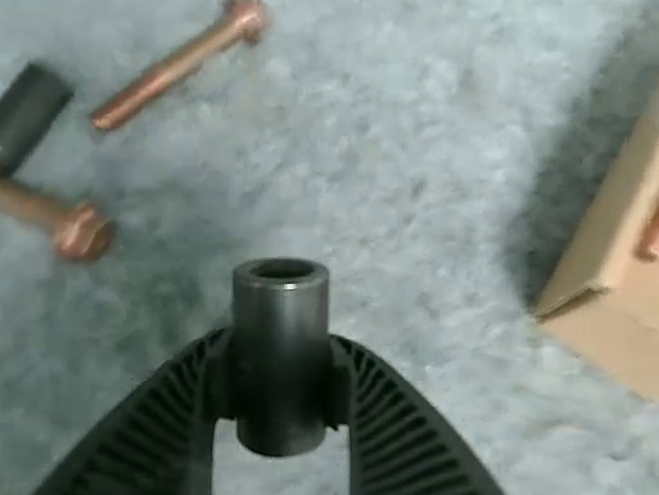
Is it more than 30 centimeters from the camera to the spot at pixel (585, 369)? (Y/N) -> N
Taking depth into account, what's the distance between the spot at pixel (186, 408) and the spot at pixel (86, 0) (cm)? -> 18.2 centimeters
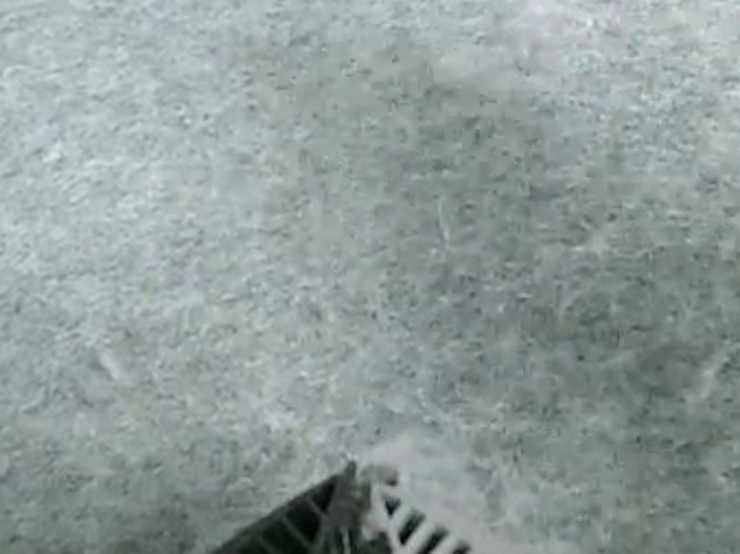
Is it more than 70 centimeters from the camera to the spot at pixel (272, 38)? (Y/N) -> N
Taking depth into account, what's the distance between the spot at pixel (526, 257) and the spot at pixel (246, 344) (cm)? -> 7.5 centimeters
